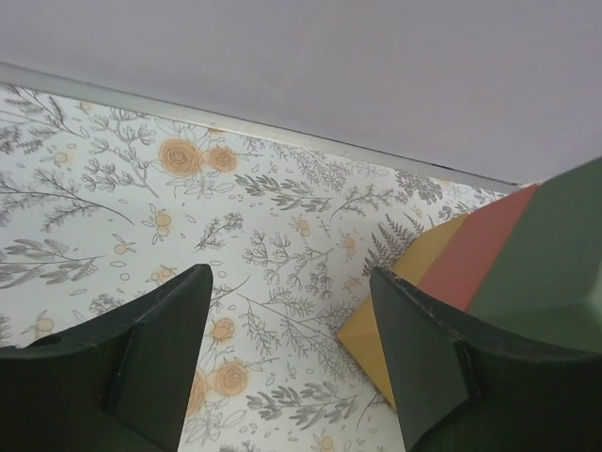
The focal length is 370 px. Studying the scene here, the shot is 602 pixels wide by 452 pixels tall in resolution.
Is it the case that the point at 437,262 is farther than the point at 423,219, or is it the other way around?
the point at 423,219

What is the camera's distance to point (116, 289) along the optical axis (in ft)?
0.932

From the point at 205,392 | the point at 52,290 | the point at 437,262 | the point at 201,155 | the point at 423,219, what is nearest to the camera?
the point at 52,290

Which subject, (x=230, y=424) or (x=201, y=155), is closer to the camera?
(x=230, y=424)

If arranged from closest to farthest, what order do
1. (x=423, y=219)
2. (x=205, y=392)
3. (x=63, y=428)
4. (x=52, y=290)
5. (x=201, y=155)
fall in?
(x=63, y=428), (x=52, y=290), (x=205, y=392), (x=201, y=155), (x=423, y=219)

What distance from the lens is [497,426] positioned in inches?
2.45

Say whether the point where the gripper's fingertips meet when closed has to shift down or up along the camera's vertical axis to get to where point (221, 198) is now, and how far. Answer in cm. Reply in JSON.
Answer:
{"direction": "up", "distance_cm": 4.8}

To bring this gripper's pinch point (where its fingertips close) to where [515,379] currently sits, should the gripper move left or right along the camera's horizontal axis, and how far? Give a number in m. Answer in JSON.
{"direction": "right", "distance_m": 0.034}

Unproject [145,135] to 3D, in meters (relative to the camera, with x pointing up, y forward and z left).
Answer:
(0.086, 0.337, 0.136)

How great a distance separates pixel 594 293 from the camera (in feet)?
0.568

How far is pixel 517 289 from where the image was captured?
0.699ft

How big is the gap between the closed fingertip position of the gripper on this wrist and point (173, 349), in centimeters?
5.7

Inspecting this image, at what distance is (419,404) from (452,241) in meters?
0.284

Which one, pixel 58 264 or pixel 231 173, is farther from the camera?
pixel 231 173

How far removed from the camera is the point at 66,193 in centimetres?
29.0

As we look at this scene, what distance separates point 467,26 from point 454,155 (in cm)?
23.5

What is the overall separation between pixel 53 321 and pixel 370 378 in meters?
0.276

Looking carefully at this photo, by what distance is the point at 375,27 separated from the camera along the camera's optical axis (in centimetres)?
31.5

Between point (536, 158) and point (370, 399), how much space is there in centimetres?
45.4

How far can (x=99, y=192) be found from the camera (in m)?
0.302

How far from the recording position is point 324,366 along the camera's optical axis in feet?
1.120

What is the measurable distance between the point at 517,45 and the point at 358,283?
0.901 ft

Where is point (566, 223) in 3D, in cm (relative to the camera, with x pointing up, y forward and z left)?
(0.4, 23.8, -17.8)

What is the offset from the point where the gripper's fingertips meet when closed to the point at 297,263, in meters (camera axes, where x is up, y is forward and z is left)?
(-0.015, 0.215, -0.005)

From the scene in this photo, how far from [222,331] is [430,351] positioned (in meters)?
0.248

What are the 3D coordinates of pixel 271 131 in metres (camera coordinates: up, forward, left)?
(0.111, 0.419, 0.025)

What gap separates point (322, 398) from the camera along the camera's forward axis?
0.330 m
